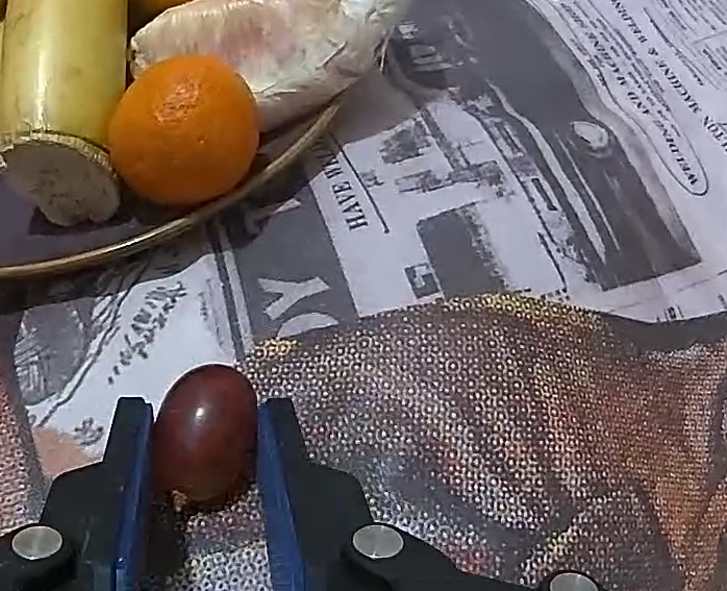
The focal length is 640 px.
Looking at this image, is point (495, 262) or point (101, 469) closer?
point (101, 469)

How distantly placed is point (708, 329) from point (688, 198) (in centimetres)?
4.7

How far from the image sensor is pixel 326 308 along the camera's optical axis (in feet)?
0.47

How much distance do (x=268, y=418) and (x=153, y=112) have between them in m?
0.07

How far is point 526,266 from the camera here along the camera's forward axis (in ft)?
0.51

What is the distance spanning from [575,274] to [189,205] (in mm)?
98

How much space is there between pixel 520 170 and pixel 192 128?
9.1 centimetres

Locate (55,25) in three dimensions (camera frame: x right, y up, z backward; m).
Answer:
(-0.074, 0.069, -0.138)

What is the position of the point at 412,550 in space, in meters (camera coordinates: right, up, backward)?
(0.008, -0.034, -0.083)

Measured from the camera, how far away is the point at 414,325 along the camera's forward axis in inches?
5.59

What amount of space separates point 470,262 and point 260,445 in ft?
0.23

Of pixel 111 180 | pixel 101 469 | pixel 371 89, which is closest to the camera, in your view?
pixel 101 469

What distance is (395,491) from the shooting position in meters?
0.12

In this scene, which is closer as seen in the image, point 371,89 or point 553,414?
point 553,414

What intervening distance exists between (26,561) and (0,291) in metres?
0.10

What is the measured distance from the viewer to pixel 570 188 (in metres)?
0.17

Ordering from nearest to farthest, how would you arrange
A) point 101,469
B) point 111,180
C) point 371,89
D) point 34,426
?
point 101,469 < point 34,426 < point 111,180 < point 371,89

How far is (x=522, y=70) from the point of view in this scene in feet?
0.67

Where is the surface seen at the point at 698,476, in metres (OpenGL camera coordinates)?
(0.085, -0.044, -0.139)

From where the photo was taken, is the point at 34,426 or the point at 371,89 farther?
the point at 371,89

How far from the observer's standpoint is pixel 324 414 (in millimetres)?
130

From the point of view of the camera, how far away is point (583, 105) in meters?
0.20

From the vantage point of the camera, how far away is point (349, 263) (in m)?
0.15
